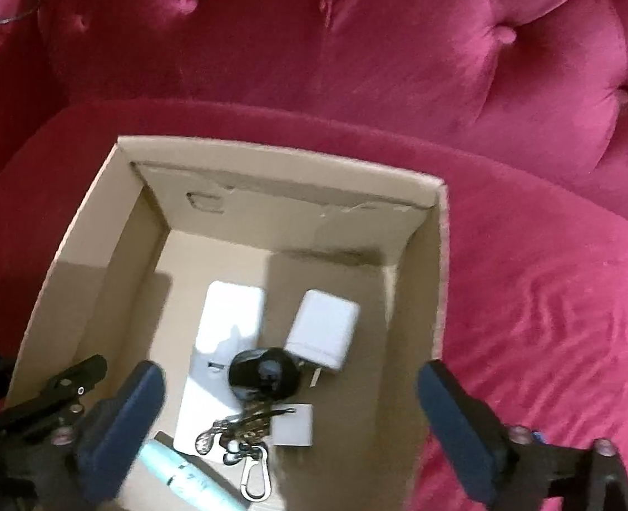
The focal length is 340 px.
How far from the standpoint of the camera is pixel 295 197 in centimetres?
22.2

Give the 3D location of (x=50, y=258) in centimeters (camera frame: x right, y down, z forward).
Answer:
(-27.4, 0.1, 28.1)

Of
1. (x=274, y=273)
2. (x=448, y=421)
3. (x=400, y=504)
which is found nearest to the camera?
(x=448, y=421)

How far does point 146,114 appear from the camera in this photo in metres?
0.394

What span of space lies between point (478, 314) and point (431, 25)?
0.277 meters

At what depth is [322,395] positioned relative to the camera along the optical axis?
0.773 feet

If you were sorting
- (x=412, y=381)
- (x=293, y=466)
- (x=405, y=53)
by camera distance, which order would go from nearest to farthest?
(x=412, y=381) → (x=293, y=466) → (x=405, y=53)

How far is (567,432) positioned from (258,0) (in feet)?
1.701

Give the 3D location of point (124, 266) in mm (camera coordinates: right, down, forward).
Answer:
(-141, 7, 229)

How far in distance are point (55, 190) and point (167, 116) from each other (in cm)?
17.2

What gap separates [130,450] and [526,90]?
1.399 feet

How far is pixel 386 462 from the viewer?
170mm

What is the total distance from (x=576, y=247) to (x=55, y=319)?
1.537 feet

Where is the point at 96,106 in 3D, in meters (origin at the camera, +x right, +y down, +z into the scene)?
(-0.329, -0.234, 0.414)

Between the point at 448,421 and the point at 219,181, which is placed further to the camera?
the point at 219,181

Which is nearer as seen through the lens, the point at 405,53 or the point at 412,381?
the point at 412,381

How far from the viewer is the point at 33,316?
0.142 m

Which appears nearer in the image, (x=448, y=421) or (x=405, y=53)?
(x=448, y=421)

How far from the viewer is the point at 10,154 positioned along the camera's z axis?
35.8 cm

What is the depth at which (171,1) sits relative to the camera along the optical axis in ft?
0.992

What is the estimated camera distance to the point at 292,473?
0.681ft

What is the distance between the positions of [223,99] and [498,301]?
0.388 m

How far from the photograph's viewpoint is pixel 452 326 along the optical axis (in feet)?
0.859
